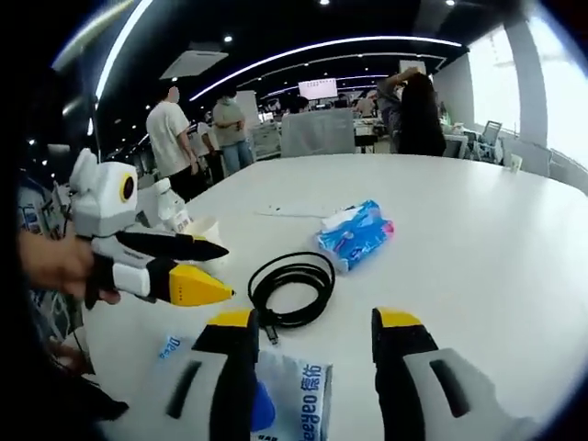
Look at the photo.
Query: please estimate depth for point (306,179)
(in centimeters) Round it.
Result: 67 centimeters
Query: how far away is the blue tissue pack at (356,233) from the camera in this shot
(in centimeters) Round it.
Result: 30 centimeters
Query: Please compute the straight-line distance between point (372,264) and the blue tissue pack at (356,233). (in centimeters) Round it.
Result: 5 centimeters
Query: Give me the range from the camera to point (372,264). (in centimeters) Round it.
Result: 28 centimeters
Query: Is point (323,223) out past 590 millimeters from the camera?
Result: nope
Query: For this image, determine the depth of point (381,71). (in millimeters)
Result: 4277 millimeters
